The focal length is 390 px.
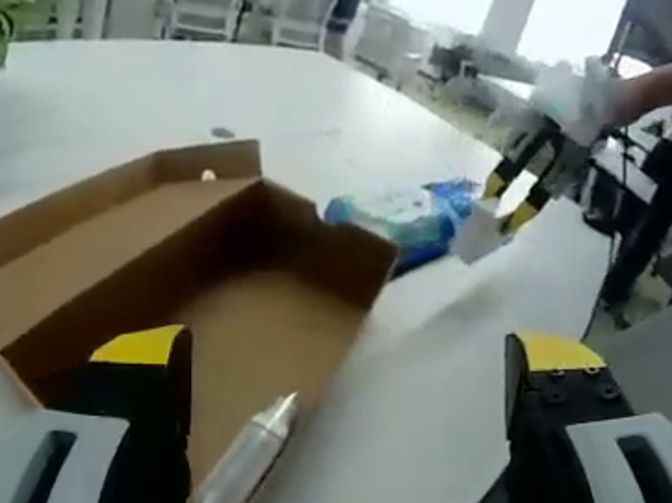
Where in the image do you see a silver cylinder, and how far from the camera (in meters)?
[238, 461], 0.227 meters

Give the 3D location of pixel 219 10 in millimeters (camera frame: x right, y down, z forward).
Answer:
(-969, -1912, 2656)

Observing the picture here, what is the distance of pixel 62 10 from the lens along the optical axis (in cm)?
183.0

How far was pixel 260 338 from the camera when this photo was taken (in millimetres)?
340

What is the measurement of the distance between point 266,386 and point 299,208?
0.167m

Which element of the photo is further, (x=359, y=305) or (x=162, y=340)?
(x=359, y=305)

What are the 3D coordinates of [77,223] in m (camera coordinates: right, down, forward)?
(-0.260, -0.015, 0.335)

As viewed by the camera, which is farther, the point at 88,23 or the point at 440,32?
the point at 440,32

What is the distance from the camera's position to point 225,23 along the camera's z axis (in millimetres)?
2758

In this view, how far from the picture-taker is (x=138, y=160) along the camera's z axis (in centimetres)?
40.8

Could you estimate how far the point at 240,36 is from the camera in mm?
3048

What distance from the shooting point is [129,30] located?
2.458 meters

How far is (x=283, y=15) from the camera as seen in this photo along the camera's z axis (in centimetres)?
271.3

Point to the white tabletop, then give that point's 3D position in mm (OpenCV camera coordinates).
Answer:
(80, 121), at (-404, -182, 499)

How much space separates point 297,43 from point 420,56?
1.500m

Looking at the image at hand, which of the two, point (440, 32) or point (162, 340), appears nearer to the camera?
point (162, 340)

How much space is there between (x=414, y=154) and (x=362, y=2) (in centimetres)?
335.7

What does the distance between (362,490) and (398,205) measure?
31.7 centimetres

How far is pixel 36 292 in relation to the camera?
0.216m
